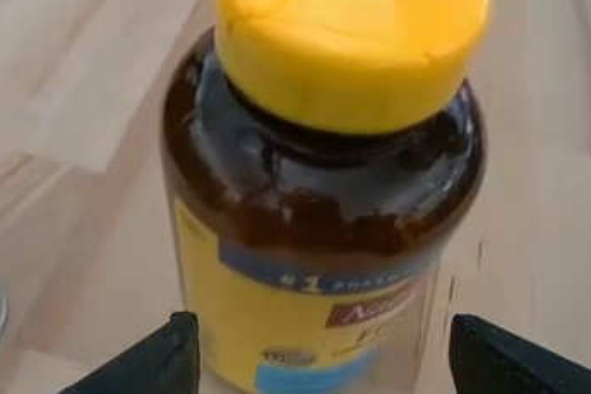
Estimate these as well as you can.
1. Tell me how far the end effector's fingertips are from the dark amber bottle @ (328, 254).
About 1.6 cm
